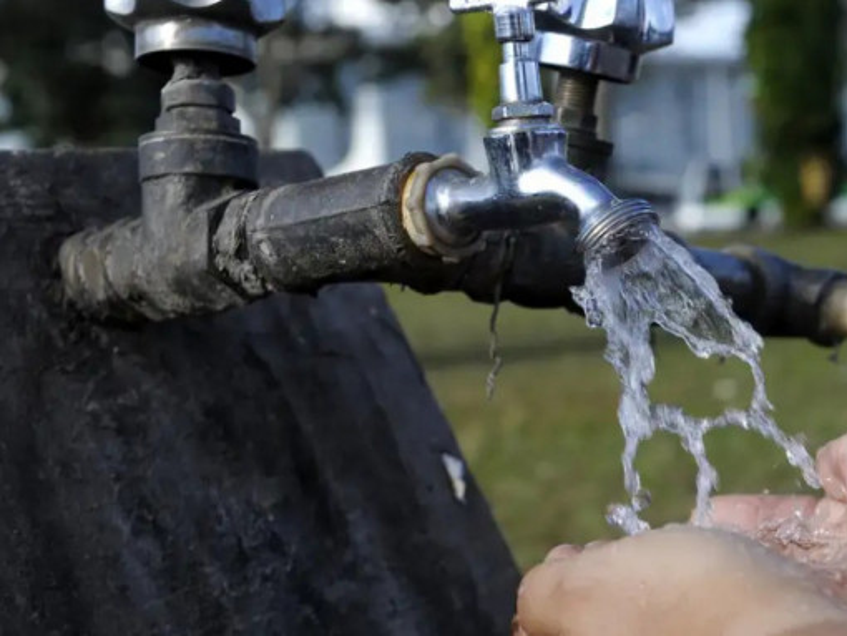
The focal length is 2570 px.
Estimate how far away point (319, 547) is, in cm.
100.2
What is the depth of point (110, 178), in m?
1.017
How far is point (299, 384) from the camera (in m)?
1.031
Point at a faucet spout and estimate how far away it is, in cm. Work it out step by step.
Position in the image: (520, 196)
Endpoints: (407, 193), (650, 206)
Span in the image = √((650 − 407)² + (206 − 193)²) = 243 px
True span ≈ 8.0 cm
Depth = focal length × true span ÷ span in the image = 2570 × 8.0 ÷ 243 = 84.6 cm
